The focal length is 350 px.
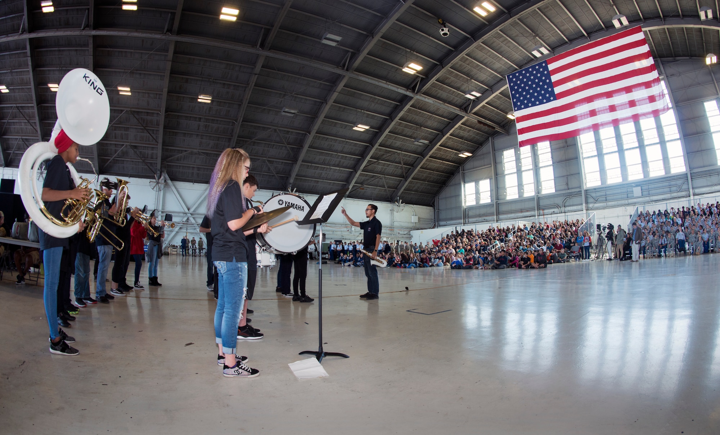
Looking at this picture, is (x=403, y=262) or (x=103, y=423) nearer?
(x=103, y=423)

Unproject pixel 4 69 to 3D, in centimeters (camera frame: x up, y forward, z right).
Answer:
(840, 1966, -2016)

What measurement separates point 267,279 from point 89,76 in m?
7.12

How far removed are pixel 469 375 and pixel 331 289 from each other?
18.6ft

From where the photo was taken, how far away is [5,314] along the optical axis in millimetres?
3803

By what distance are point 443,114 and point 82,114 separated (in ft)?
88.7

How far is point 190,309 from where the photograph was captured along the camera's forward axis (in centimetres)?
475

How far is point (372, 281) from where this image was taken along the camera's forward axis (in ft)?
20.4

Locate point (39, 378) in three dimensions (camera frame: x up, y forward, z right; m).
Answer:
(-1.04, 2.24, -2.07)

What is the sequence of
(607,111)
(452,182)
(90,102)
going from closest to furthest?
(90,102) → (607,111) → (452,182)

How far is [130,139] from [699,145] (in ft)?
122

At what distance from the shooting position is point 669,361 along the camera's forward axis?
231cm

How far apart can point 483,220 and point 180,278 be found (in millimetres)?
29018

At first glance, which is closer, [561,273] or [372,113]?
[561,273]

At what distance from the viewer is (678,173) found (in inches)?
894

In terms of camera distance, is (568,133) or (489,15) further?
(489,15)

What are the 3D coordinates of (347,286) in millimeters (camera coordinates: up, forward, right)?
(-1695, 8539, -315)

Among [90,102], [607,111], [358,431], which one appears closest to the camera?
[358,431]

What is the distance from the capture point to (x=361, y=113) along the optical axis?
25.0m

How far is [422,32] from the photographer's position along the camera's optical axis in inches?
774

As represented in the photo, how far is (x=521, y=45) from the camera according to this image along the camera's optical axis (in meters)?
21.8

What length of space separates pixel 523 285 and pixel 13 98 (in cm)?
2947

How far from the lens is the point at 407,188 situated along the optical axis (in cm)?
3466
